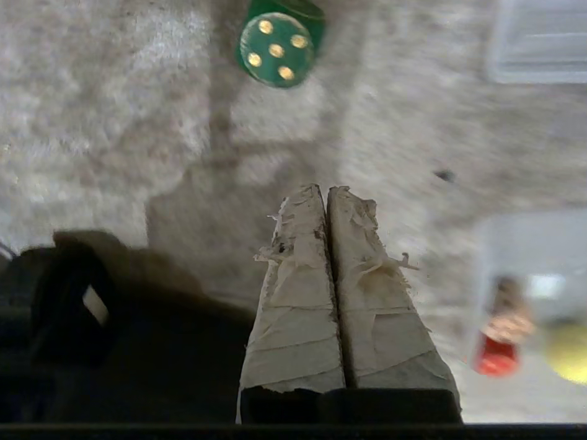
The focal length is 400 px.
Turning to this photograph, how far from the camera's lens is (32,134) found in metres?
0.371

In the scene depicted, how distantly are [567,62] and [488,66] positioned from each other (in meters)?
0.054

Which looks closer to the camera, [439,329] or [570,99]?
[570,99]

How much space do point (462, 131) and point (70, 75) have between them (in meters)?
0.328

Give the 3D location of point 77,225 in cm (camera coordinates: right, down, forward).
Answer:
(-24.5, 0.6, 44.9)

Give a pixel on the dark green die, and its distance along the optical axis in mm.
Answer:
(278, 42), 249 mm

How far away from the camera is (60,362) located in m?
0.373

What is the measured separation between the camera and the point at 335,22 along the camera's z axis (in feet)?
0.939

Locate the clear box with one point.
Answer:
(579, 295)

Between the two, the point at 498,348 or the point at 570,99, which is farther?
the point at 498,348

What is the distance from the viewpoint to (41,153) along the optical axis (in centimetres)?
38.4

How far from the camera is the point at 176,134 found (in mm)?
359

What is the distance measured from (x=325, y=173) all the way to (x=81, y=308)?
0.293 m

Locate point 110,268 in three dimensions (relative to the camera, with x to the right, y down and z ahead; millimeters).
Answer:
(-227, 60, 493)

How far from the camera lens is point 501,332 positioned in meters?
0.429

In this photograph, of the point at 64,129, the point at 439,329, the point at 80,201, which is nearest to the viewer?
the point at 64,129

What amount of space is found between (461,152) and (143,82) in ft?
0.899

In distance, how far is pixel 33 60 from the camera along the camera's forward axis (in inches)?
12.72

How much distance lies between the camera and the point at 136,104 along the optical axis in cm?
34.2
